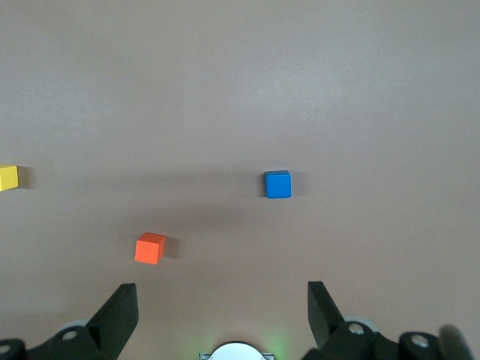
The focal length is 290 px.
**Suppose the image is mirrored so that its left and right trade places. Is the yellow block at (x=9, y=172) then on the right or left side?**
Right.

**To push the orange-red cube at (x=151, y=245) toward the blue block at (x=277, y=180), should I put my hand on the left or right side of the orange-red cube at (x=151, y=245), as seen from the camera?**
Left.

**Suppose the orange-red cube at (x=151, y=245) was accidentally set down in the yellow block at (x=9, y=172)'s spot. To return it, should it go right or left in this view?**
Right.

